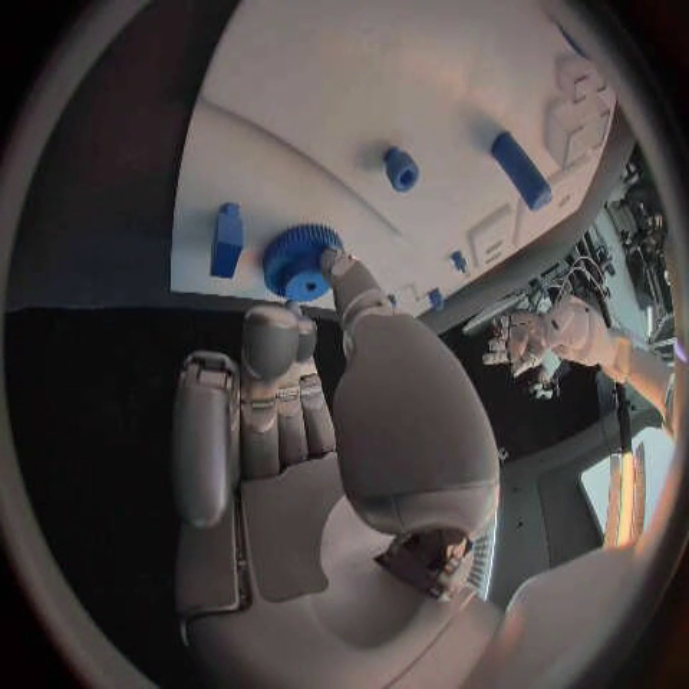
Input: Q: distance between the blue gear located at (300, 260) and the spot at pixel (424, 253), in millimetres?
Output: 131 mm.
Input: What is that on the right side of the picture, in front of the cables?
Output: Another robot hand
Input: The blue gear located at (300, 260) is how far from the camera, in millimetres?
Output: 120 mm.
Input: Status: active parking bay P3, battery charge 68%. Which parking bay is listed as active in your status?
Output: The active parking bay is P3.
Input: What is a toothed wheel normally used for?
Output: Passing rotation between machine parts
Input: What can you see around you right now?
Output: Blue plastic parts, a pale board, robot hands, cables
